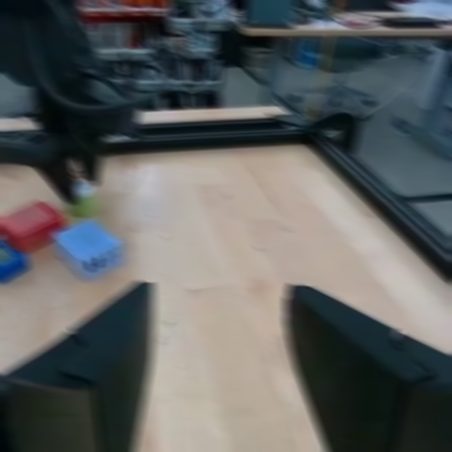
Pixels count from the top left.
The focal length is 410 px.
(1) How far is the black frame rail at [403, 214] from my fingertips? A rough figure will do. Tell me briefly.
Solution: My estimate: 0.44 m.
